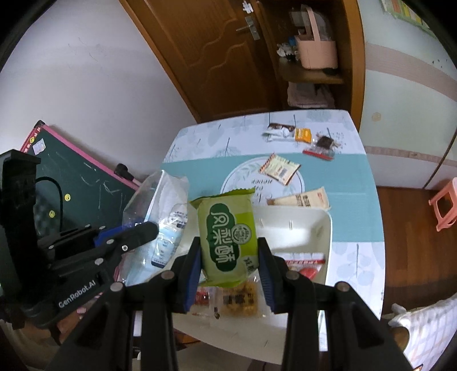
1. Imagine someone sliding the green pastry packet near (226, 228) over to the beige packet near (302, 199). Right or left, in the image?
right
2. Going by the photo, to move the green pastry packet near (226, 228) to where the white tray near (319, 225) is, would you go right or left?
right
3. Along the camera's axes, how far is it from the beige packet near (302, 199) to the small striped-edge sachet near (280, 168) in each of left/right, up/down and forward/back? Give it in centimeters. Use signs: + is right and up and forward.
[-3.0, 7.3, 6.0]
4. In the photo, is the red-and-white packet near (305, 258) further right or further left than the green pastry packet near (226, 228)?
right
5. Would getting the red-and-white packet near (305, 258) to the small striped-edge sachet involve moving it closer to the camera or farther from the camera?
farther
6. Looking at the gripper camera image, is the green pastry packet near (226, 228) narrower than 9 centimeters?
Yes
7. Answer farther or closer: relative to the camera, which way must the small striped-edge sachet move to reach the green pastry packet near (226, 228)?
closer
